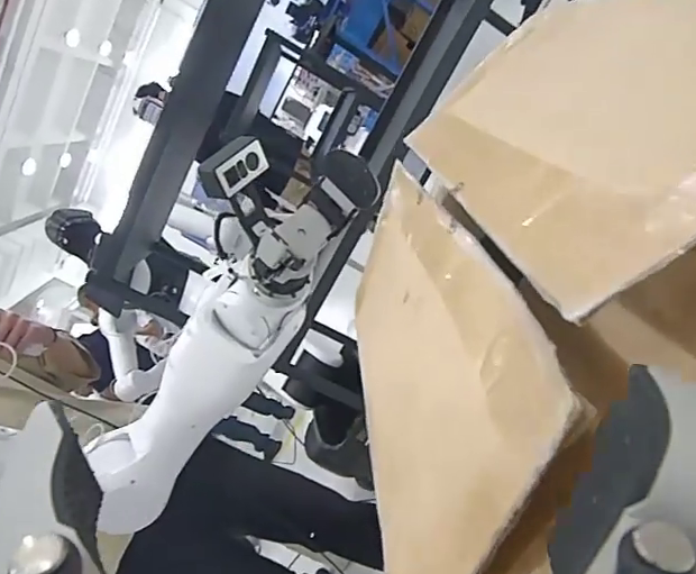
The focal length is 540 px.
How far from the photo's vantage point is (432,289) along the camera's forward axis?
266mm

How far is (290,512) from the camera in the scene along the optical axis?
990 mm

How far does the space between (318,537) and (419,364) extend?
0.890 m

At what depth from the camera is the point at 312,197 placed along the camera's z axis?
0.536m

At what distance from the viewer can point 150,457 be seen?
2.151 feet

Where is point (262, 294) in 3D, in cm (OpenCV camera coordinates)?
(-9.9, 1.7, 60.6)

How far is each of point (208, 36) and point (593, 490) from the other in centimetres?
89.0

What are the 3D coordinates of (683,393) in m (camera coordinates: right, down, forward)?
(0.054, 0.018, 0.086)

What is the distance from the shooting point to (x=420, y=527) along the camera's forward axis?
0.627 ft

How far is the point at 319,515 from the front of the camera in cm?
101.0

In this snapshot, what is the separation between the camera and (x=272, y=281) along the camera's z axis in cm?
56.2

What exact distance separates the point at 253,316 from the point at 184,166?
1.767 feet

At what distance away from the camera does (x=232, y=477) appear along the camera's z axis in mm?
985

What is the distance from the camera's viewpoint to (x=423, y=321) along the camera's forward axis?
0.264 meters

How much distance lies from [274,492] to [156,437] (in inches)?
16.01

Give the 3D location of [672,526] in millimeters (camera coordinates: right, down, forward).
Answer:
(44, 33, 70)
